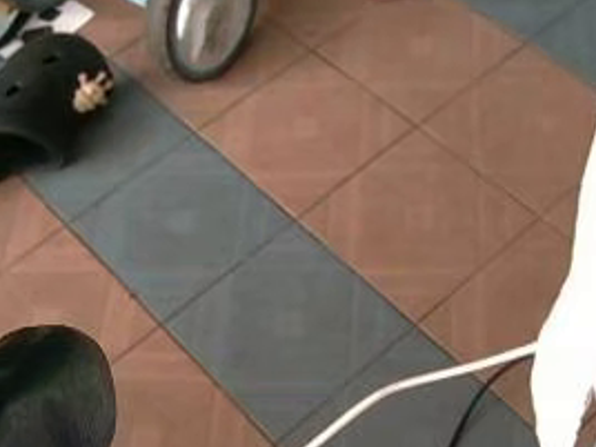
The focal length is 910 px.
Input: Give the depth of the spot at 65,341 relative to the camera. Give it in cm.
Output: ~9.0 centimeters.
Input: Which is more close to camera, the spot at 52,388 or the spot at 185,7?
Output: The spot at 52,388.
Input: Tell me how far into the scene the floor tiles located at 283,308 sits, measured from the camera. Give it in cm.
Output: ~96.5 centimeters.
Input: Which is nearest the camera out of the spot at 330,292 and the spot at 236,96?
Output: The spot at 330,292.
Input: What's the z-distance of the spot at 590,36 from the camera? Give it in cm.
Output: ~110.8 centimeters.
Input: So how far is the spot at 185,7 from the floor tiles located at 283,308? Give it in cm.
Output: ~36.2 centimeters.
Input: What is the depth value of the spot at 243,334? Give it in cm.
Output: ~95.4 centimeters.
